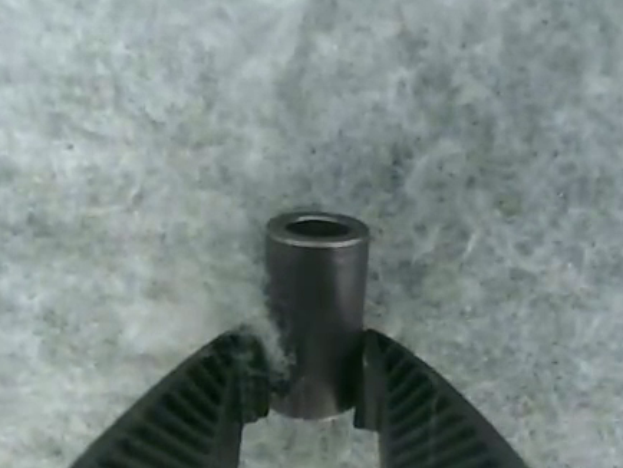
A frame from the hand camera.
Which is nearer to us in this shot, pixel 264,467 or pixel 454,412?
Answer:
pixel 454,412
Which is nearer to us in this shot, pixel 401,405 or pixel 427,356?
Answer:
pixel 401,405
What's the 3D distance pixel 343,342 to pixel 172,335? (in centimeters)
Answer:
3.6
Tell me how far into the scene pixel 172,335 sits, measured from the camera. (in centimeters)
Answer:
12.9
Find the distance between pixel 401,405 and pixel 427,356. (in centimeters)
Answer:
2.8
